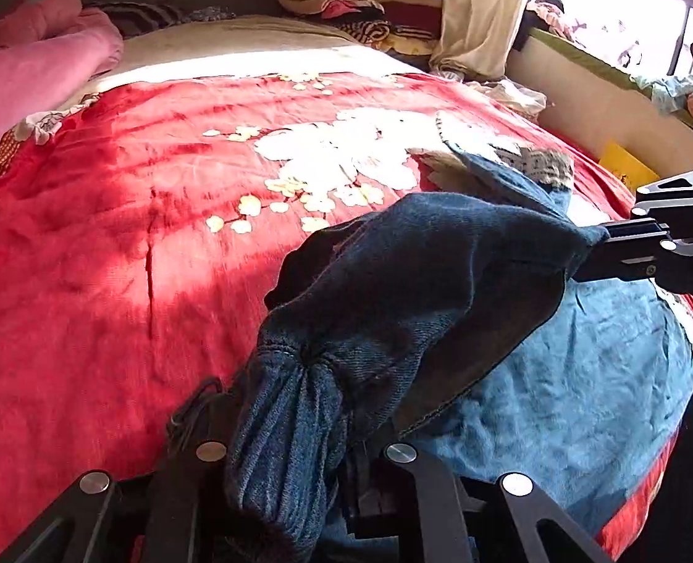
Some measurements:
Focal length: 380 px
point <488, 57> camera range:
148.2 cm
point <95, 195> camera depth:
26.0 cm
camera-to-point <351, 329> distance:
8.7 cm
estimated depth of point <218, 500>:
6.1 cm
camera range to point <604, 331>:
25.2 cm
point <512, 496> distance from lens:
6.4 cm
point <218, 500> ↔ point <351, 329> distance:
4.7 cm
